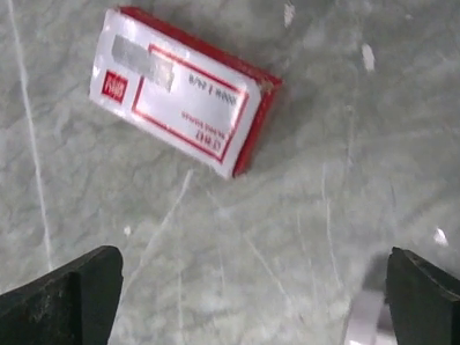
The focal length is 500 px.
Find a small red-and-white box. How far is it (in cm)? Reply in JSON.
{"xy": [176, 86], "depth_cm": 18.0}
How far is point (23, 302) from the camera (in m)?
0.101
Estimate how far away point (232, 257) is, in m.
0.210
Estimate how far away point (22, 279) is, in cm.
26.2
